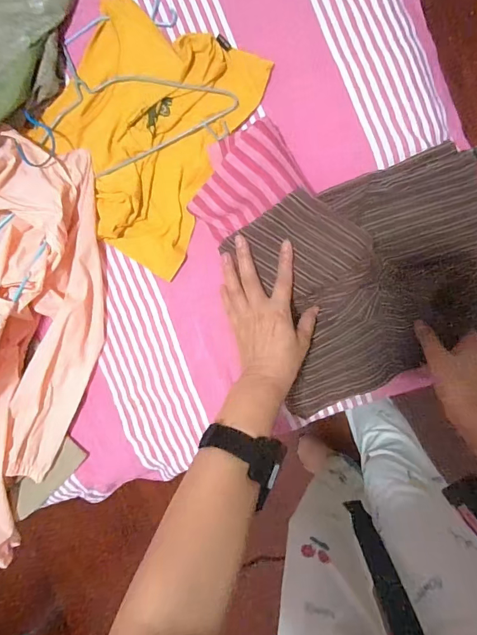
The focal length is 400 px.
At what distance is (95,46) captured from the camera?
0.516 meters

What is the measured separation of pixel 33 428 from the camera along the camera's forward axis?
1.873ft

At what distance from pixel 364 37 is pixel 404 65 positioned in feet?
0.197

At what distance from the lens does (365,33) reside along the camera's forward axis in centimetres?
47.0

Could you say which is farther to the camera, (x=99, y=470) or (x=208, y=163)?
(x=99, y=470)

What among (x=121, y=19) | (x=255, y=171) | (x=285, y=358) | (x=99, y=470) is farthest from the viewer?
(x=99, y=470)

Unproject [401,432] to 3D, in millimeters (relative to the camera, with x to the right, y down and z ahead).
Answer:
(284, 199, 703)

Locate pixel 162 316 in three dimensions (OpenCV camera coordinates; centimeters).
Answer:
(-10.4, -0.2, 54.9)

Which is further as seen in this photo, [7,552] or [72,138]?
[7,552]

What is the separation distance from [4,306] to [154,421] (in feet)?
0.803

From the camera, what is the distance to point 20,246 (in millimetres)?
517

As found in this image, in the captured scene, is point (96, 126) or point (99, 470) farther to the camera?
point (99, 470)

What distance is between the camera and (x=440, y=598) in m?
0.469

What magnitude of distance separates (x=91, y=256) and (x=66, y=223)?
2.05 inches

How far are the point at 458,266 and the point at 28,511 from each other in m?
0.691

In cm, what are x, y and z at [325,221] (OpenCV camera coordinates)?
(9.3, -10.3, 42.2)

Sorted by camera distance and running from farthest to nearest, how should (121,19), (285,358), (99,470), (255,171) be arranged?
1. (99,470)
2. (121,19)
3. (255,171)
4. (285,358)

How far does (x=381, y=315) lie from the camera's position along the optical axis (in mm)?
487

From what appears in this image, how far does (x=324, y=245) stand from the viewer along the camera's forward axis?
0.428m

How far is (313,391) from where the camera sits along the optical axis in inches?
19.57

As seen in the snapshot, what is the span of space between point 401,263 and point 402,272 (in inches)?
0.46

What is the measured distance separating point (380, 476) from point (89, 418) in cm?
43.6

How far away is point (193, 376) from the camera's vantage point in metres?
0.550
